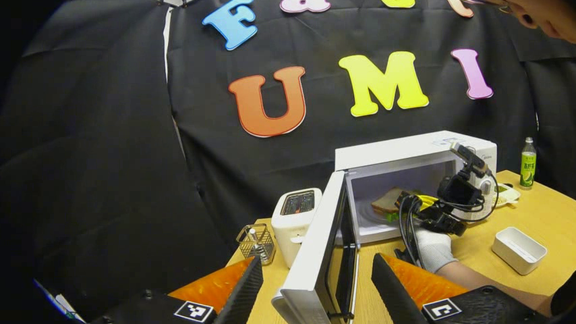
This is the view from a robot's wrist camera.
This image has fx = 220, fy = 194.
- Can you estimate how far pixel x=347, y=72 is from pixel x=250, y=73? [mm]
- The distance is about 383 millimetres.
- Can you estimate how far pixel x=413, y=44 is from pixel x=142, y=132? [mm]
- The distance is about 1159 millimetres.
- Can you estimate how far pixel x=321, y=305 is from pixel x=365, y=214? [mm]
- The distance is about 467 millimetres.
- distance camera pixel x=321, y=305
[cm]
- Somewhere near 14.4 centimetres.
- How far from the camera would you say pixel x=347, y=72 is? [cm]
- The depth is 76.4 centimetres.
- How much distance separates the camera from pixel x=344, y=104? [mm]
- It's 785 millimetres away.
